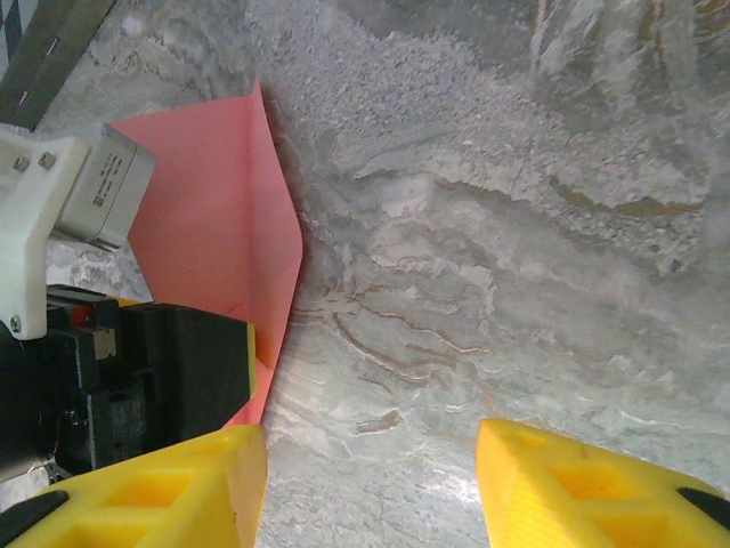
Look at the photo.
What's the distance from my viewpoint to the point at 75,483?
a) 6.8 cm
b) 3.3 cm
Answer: a
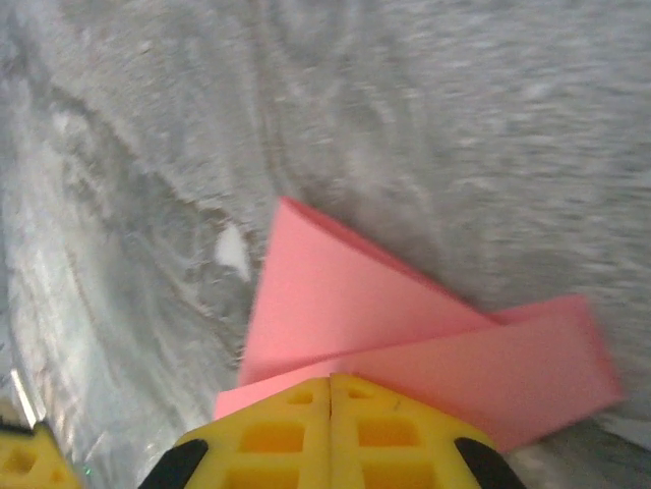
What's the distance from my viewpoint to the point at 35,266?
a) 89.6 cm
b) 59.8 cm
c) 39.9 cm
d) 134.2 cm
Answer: c
